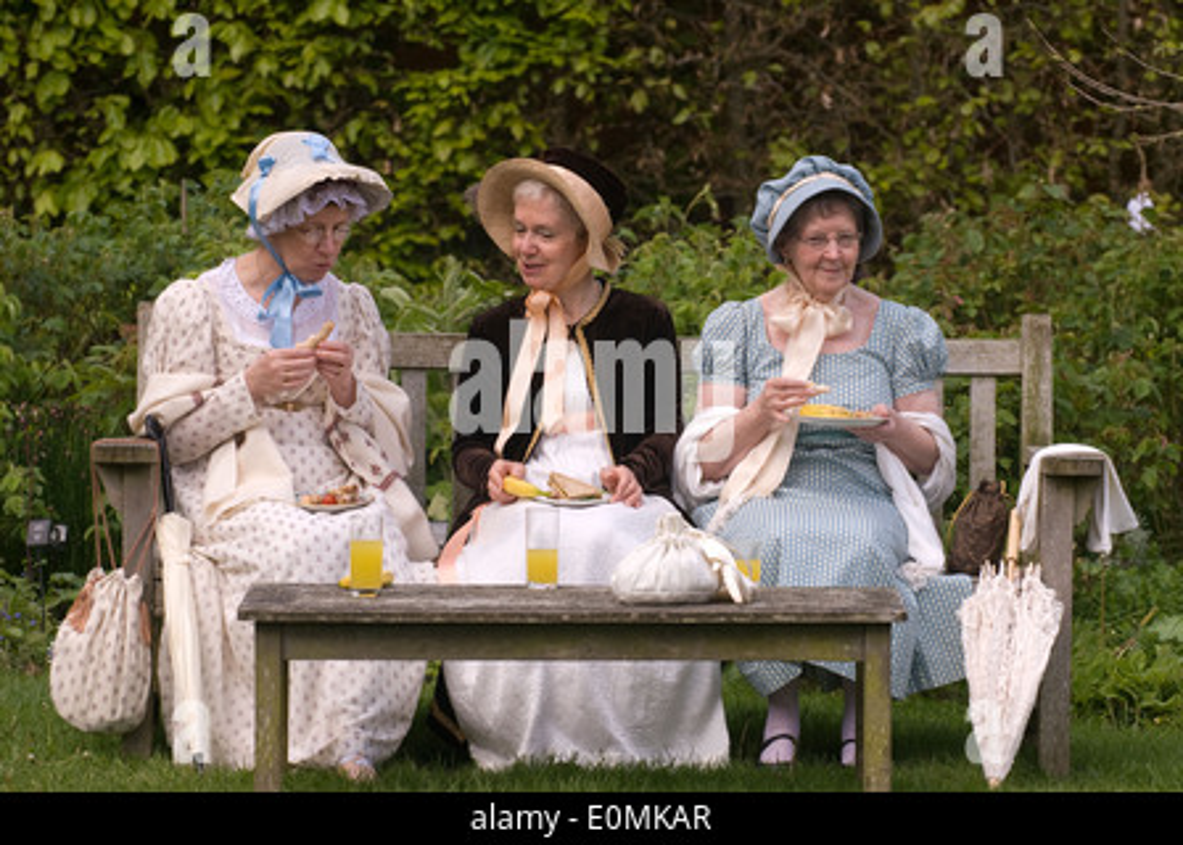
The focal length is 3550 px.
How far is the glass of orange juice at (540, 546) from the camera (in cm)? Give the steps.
Edges: (542, 505), (542, 587)
True span ≈ 17.7 cm
Span in pixels = 587 − 505 = 82 px
Distance = focal length × true span / span in pixels = 3550 × 17.7 / 82 = 766.3 cm
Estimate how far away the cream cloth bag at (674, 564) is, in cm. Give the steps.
Edges: (609, 585), (756, 585)
True span ≈ 30.4 cm
Span in pixels = 756 − 609 = 147 px
Distance = focal length × true span / span in pixels = 3550 × 30.4 / 147 = 734.1 cm
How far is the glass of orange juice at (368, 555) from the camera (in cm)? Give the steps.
Edges: (367, 514), (365, 594)
True span ≈ 16.8 cm
Span in pixels = √((367 − 365)² + (594 − 514)²) = 80 px
Distance = focal length × true span / span in pixels = 3550 × 16.8 / 80 = 745.5 cm
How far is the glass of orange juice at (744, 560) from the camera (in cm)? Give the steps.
Edges: (750, 538), (752, 581)
True span ≈ 9.4 cm
Span in pixels = √((752 − 750)² + (581 − 538)²) = 43 px
Distance = focal length × true span / span in pixels = 3550 × 9.4 / 43 = 776.0 cm
